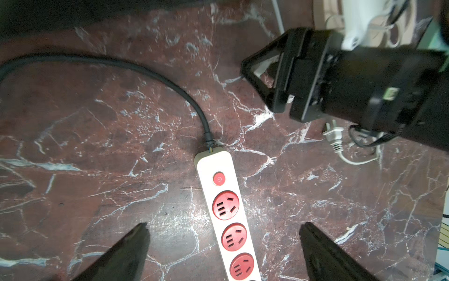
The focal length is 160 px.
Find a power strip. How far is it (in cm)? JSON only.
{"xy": [214, 165], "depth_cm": 19.1}
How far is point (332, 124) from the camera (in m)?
0.26
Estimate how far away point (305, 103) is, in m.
0.13
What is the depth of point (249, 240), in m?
0.23
